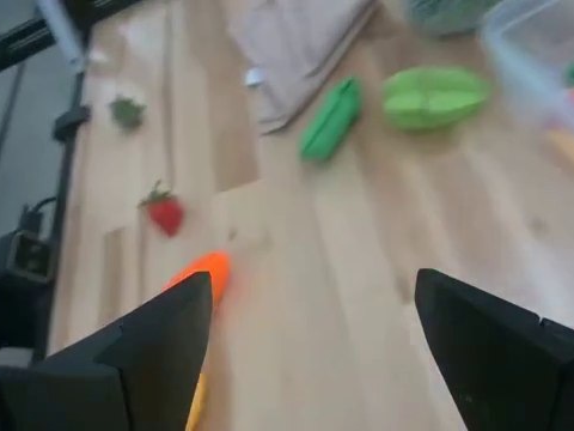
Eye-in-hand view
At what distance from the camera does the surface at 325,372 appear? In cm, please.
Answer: Around 26.9 cm
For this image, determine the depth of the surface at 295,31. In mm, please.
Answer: Around 407 mm
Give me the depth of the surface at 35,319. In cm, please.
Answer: Around 37.5 cm
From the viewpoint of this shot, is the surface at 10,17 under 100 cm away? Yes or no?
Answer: Yes
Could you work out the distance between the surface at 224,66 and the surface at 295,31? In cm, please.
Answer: Around 9.7 cm
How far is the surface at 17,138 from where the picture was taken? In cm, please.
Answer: Around 212.0 cm
